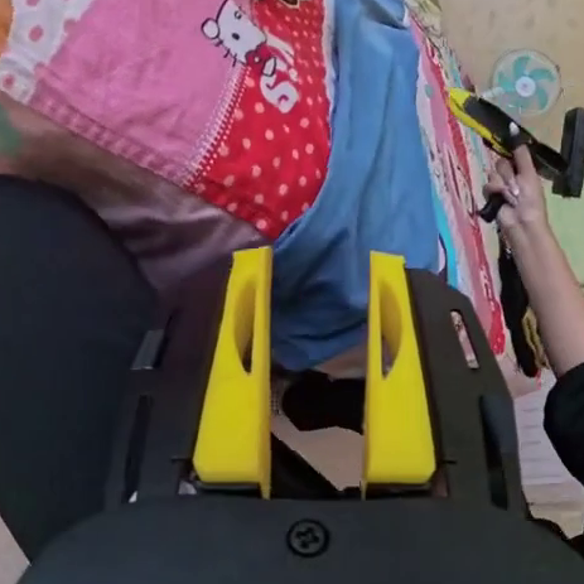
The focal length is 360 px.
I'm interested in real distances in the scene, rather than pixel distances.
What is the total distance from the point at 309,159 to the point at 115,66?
6.79 inches

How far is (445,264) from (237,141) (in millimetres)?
376

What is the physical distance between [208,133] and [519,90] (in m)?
1.737

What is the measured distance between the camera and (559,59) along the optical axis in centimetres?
125.5

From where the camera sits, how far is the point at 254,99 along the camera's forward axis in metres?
0.253

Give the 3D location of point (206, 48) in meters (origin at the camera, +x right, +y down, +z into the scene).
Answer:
(-0.068, -0.178, 0.223)

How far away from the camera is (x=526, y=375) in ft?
2.869

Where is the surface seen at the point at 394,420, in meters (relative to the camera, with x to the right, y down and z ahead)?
(0.021, 0.028, 0.072)

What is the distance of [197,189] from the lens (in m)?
0.249

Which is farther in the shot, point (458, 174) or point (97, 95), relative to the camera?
point (458, 174)

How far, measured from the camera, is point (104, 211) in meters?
0.270

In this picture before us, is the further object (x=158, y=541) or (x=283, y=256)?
(x=283, y=256)

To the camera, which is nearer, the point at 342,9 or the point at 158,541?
the point at 158,541

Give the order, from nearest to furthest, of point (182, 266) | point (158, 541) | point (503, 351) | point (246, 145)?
1. point (158, 541)
2. point (246, 145)
3. point (182, 266)
4. point (503, 351)

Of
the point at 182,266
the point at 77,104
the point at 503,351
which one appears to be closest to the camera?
the point at 77,104

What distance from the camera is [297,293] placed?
0.348 metres

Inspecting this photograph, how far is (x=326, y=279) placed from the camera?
335 millimetres

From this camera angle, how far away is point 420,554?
4.6cm

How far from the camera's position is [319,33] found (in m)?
0.377

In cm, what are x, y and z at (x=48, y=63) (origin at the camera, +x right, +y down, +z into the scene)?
(-14.8, -12.9, 15.5)

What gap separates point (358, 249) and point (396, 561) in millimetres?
306

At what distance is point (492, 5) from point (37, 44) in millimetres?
1859

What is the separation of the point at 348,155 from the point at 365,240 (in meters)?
0.084
